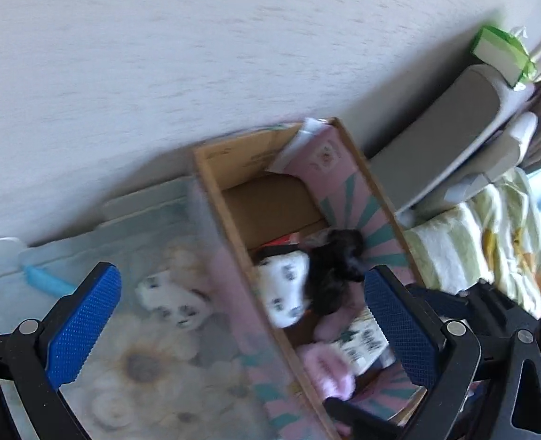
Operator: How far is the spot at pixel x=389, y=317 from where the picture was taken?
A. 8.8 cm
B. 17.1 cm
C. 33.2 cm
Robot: A
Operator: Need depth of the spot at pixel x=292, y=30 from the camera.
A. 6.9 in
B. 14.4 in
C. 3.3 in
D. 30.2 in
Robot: A
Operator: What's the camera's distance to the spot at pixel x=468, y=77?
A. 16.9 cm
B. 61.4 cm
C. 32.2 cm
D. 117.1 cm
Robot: C
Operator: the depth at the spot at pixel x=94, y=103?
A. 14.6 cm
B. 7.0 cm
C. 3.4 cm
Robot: A
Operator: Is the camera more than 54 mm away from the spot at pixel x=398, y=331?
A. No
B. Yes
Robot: B
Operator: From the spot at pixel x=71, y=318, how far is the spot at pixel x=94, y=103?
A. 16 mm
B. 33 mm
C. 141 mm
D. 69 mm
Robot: C
